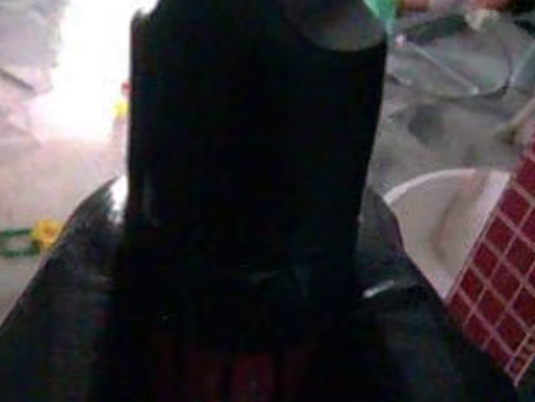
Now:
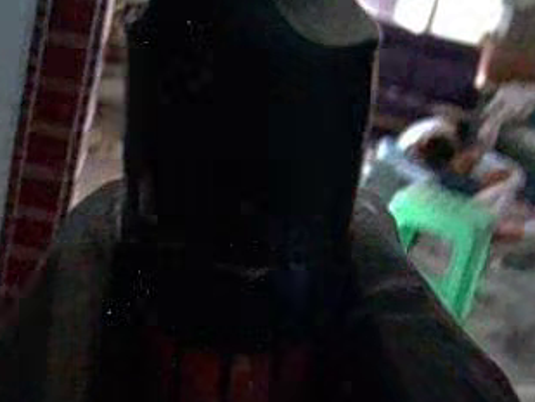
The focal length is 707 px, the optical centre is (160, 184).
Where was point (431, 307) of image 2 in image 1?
on the gripper
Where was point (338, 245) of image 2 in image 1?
on the gripper
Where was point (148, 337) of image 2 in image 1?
on the gripper
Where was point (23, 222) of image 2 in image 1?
out of view
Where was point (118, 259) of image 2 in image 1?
on the gripper
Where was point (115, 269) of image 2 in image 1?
on the gripper
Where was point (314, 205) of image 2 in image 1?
on the gripper
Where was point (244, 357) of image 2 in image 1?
on the gripper
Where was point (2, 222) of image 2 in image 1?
out of view
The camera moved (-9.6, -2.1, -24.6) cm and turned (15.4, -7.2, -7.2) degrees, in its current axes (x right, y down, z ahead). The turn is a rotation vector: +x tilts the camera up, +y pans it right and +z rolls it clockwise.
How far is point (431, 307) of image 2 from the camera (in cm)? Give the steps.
Match in image 1: it moves with the camera, so can't triangulate
Depth by eye ≈ 7.3 cm
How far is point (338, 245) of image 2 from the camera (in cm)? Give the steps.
Match in image 1: it moves with the camera, so can't triangulate
Depth by eye ≈ 6.9 cm
